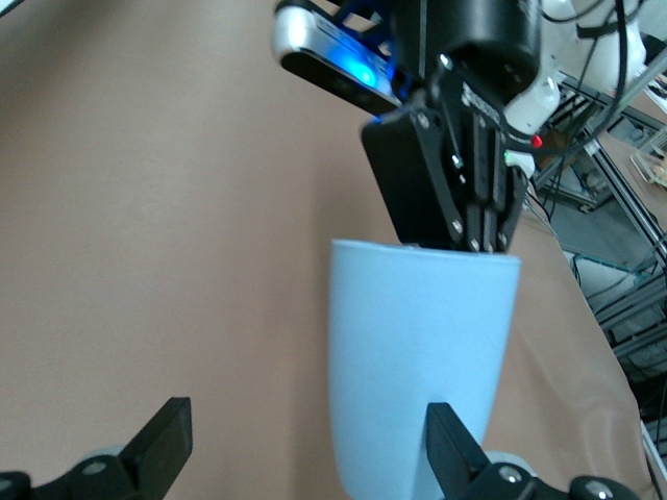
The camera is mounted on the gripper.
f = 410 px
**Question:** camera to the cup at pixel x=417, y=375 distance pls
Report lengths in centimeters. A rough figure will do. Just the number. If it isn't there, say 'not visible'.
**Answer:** 15

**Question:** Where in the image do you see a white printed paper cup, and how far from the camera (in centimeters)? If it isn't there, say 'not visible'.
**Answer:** not visible

